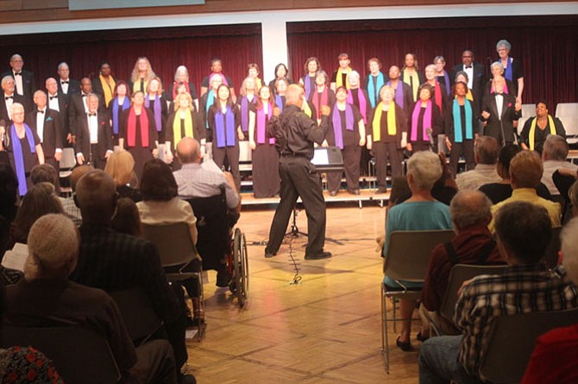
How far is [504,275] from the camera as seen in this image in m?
3.11

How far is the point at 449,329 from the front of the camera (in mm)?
4176

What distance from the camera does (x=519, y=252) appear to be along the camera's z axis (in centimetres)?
312

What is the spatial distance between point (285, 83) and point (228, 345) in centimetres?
890

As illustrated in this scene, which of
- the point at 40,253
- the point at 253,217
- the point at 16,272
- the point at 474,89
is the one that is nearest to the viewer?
the point at 40,253

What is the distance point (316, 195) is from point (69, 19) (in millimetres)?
8874

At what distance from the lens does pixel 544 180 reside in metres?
6.70

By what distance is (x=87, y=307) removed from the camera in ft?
9.98

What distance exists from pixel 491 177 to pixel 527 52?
1214 centimetres

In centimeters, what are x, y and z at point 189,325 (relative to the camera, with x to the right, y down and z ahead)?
(-69, 92, 594)

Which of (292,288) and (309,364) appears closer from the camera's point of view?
(309,364)

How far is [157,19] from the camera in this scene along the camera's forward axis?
15.7 m

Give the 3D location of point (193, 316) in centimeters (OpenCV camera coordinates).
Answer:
(-68, 89, 618)

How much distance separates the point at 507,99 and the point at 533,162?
31.1ft

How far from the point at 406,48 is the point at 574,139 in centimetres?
398

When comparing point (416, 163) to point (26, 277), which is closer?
point (26, 277)

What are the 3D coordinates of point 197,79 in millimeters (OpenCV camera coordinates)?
(-1859, -2299, 17625)

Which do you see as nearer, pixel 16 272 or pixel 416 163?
pixel 16 272

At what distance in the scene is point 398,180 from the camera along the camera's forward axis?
5883mm

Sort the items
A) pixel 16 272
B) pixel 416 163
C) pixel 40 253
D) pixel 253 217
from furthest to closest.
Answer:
pixel 253 217
pixel 416 163
pixel 16 272
pixel 40 253

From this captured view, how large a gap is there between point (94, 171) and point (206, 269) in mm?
2279

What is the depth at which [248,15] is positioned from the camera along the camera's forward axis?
51.2 ft

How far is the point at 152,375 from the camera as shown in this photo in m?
3.57
